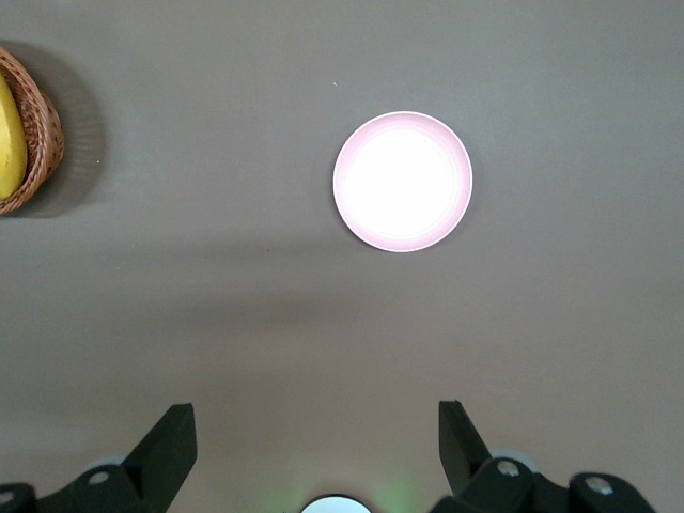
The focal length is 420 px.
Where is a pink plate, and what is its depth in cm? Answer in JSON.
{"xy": [402, 182], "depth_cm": 59.9}
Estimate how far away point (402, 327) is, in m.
0.65
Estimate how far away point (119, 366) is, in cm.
68.2
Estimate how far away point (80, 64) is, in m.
0.59
